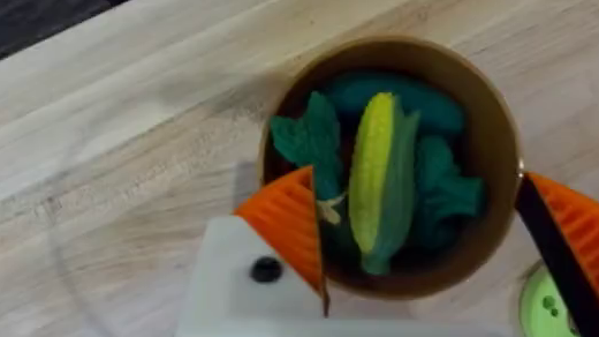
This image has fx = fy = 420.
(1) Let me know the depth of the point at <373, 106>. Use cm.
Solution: 21.2 cm
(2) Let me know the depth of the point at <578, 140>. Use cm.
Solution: 31.9 cm
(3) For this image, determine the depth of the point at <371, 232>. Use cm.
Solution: 20.8 cm
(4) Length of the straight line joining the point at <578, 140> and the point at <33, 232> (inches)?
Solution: 16.1 in
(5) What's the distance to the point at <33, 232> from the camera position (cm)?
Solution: 30.1 cm
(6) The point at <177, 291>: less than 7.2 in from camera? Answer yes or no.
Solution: no
